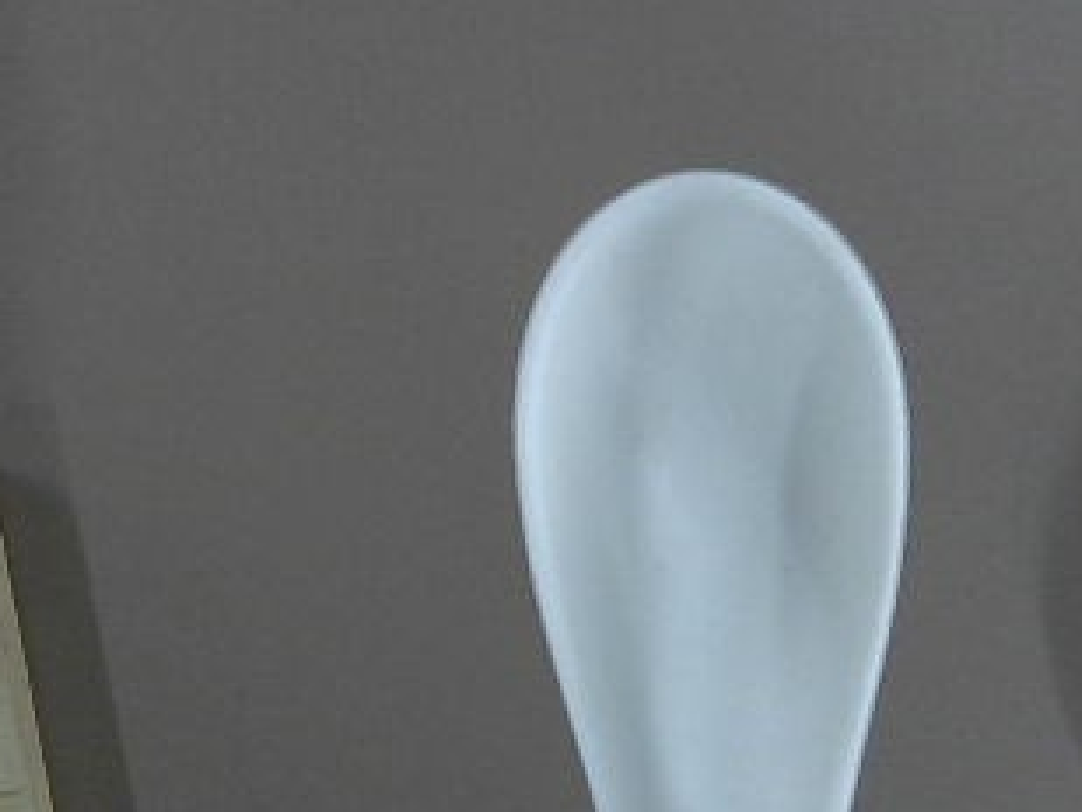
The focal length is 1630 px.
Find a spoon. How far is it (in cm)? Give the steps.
Pixel: (705, 376)
Endpoints: (551, 650), (884, 650)
Apparent size = 884 - 551 = 333 px
Actual size: about 3.4 cm
Distance from the camera = focal length * actual size / apparent size = 1630 * 3.4 / 333 = 16.6 cm
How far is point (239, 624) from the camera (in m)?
0.326
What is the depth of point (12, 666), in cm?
30.9
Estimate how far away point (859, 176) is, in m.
0.351
